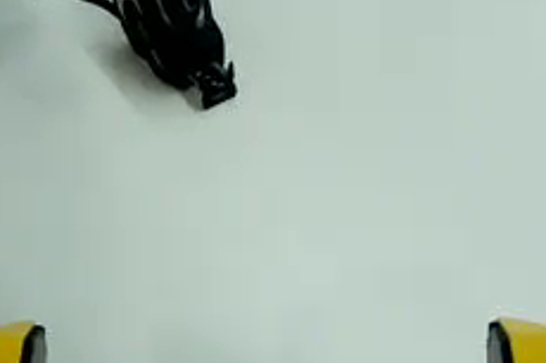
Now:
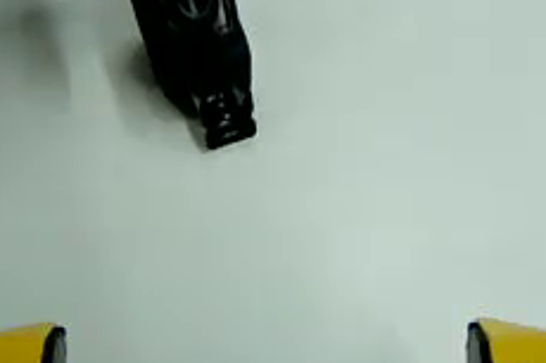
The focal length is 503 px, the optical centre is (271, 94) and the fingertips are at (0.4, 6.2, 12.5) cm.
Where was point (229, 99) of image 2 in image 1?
[213, 71]
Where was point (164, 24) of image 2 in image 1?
[161, 21]
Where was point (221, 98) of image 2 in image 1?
[206, 72]
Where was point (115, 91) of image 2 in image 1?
[113, 80]
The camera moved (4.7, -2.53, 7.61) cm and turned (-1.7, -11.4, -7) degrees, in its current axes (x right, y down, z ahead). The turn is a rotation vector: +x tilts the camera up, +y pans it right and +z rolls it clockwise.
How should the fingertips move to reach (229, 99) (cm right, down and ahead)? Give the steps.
In image 1: (213, 71)
Lens distortion: small
Without the rotation = (213, 71) rotated by (1.7, 11.4, 7) degrees = (317, 55)
Disparity in x = 317 - 229 = 88 px
Pixels from centre = 317 - 271 = 46 px
Depth = (focal length × move right - pixels from centre × move ahead) / disparity = (503 × 4.7 - 46 × 7.61) / 88 = (2364.1 - 350.06) / 88 = 2014.04 / 88 = 22.9 cm
Right of the camera = (x - centre x) × depth / focal length = (229 - 271) × 22.9 / 503 = -1.9 cm
Down from the camera = (y - centre y) × depth / focal length = (99 - 94) × 22.9 / 503 = 0.2 cm
Offset = (right, down, depth) - fingertips = (-1.9, 0.2, 22.9) - (0.4, 6.2, 12.5) = (-2.3, -6.0, 10.4) cm
Would the fingertips close on that exact spot? no
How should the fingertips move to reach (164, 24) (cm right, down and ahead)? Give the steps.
In image 1: (161, 21)
Lens distortion: small
Without the rotation = (161, 21) rotated by (1.7, 11.4, 7) degrees = (273, 1)
Disparity in x = 273 - 164 = 109 px
Pixels from centre = 273 - 271 = 2 px
Depth = (focal length × move right - pixels from centre × move ahead) / disparity = (503 × 4.7 - 2 × 7.61) / 109 = (2364.1 - 15.22) / 109 = 2348.88 / 109 = 21.5 cm
Right of the camera = (x - centre x) × depth / focal length = (164 - 271) × 21.5 / 503 = -4.6 cm
Down from the camera = (y - centre y) × depth / focal length = (24 - 94) × 21.5 / 503 = -3.0 cm
Offset = (right, down, depth) - fingertips = (-4.6, -3.0, 21.5) - (0.4, 6.2, 12.5) = (-5.0, -9.2, 9.0) cm
Would the fingertips close on that exact spot? no
